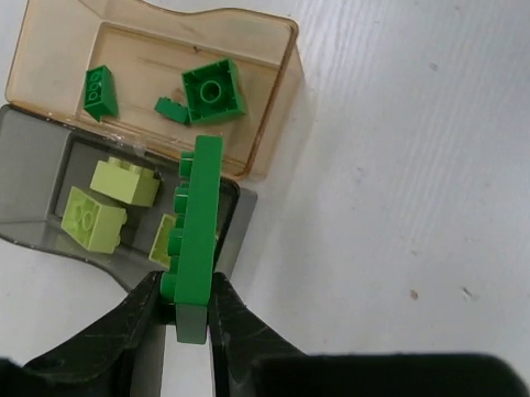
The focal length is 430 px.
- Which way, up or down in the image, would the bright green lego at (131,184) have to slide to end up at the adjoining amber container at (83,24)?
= up
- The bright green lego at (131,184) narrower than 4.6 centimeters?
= Yes.
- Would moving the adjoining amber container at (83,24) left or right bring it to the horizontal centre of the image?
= right
